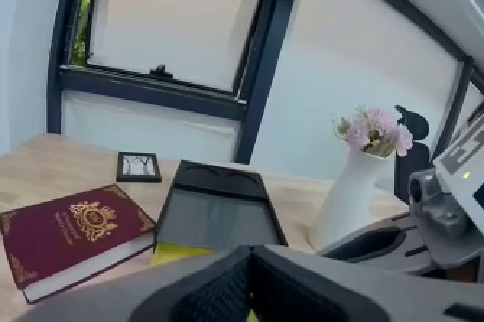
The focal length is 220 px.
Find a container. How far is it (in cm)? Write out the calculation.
Pixel: (217, 204)
Opposite edges: (165, 200), (276, 217)
Span in pixels = √((276 - 165)² + (217 - 200)²) = 112 px
Real span ≈ 21.2 cm
Depth = focal length × real span / span in pixels = 220 × 21.2 / 112 = 41.6 cm
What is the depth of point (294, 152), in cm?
121.8
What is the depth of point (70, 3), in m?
0.673
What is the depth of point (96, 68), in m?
0.940
